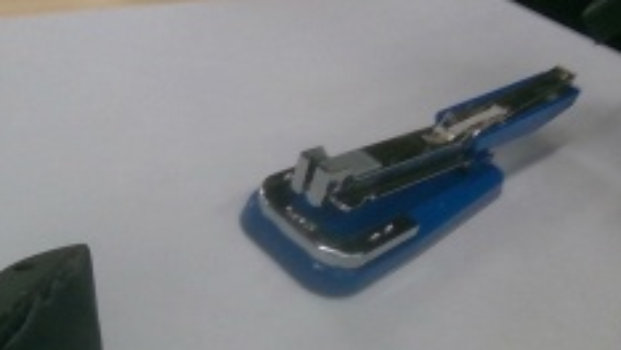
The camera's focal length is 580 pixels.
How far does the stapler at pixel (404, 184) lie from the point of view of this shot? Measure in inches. Approx. 9.2 inches.
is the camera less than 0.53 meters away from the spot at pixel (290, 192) Yes.
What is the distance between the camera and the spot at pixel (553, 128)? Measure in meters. Approx. 0.371 meters.
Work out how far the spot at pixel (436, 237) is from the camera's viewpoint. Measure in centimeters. Approx. 24.8 centimeters.
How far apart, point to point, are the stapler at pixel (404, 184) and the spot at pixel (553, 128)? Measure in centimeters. Approx. 18.3 centimeters.
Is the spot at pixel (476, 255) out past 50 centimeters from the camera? No.
